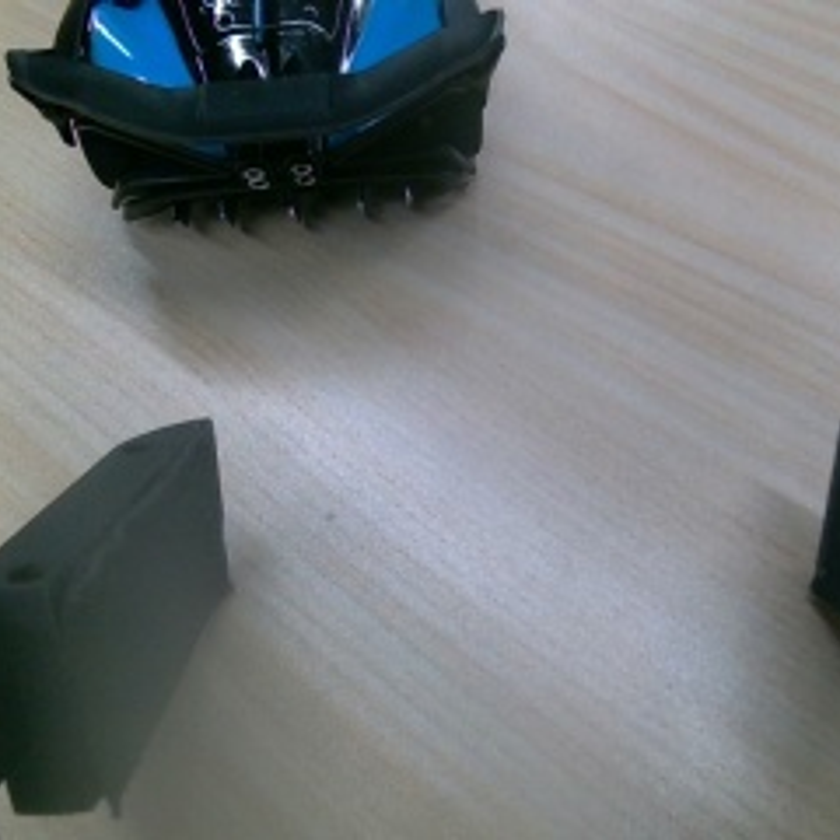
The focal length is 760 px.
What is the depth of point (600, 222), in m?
0.13
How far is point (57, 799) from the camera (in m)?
0.06
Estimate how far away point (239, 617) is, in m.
0.10
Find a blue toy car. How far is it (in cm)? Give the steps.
Position in the image: (229, 103)
Edges: (40, 110), (481, 110)
Size in the image = 481 − 40 = 441 px
Real size ≈ 6.9 cm
Depth = focal length × real size / size in the image = 760 × 6.9 / 441 = 11.9 cm
